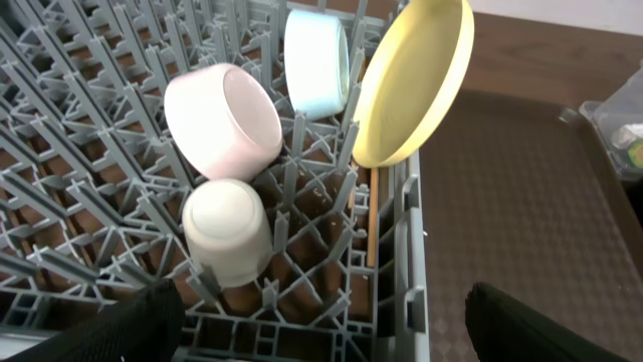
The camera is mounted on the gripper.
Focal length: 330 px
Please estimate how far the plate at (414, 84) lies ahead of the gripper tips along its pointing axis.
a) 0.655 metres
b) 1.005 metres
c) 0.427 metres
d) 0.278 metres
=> d
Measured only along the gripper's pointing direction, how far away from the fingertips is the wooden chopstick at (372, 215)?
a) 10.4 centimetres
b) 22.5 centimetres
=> b
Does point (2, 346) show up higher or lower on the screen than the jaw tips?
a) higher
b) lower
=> b
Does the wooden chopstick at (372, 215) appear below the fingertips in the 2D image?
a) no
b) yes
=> a
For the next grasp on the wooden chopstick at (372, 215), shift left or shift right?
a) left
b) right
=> b
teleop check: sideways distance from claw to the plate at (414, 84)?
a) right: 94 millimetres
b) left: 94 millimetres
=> a
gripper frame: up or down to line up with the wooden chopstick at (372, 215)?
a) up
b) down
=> b
